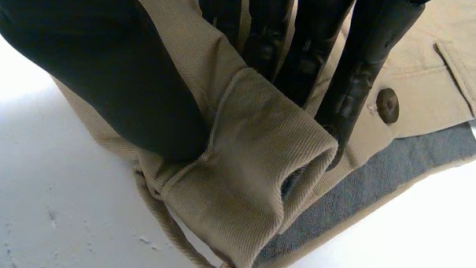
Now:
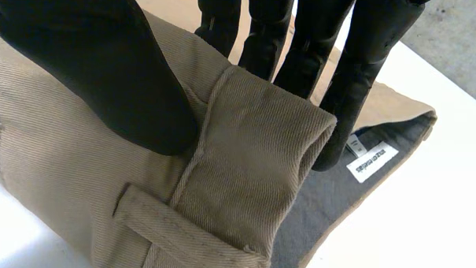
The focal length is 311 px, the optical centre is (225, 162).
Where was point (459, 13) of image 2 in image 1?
out of view
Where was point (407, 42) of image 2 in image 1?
out of view
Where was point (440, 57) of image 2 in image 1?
out of view
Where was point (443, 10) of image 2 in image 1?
out of view
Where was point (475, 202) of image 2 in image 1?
out of view
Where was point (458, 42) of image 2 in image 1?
out of view
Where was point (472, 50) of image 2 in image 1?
out of view
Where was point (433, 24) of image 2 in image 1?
out of view
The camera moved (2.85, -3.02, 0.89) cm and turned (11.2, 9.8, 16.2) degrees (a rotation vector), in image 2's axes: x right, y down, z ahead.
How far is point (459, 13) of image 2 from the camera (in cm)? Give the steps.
Same point in image 1: out of view, so can't triangulate
Depth by eye ~ 55.0 cm
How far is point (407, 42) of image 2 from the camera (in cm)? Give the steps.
Same point in image 1: out of view, so can't triangulate
Depth by eye ~ 61.1 cm
